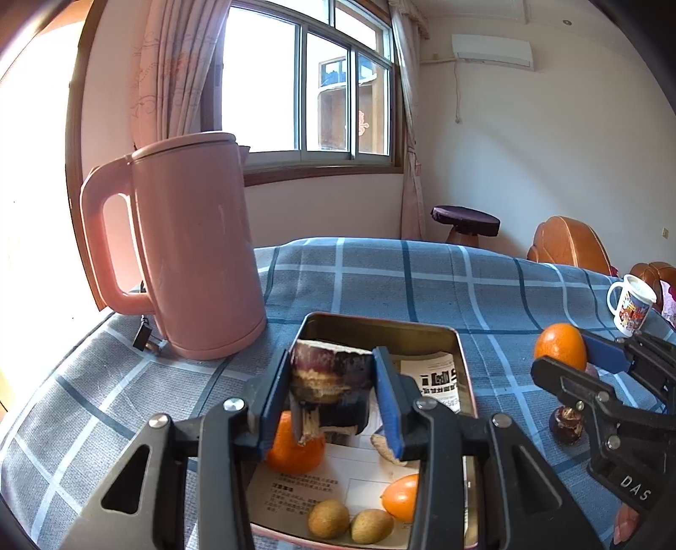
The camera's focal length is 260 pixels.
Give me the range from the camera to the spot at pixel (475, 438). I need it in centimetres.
6.2 centimetres
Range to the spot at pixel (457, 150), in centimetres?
201.7 centimetres
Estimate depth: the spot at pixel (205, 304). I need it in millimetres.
242 millimetres
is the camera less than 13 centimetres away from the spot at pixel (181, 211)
no
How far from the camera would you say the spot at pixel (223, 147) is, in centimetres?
19.9 centimetres
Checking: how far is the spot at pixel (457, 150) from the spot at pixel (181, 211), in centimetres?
260.3 centimetres
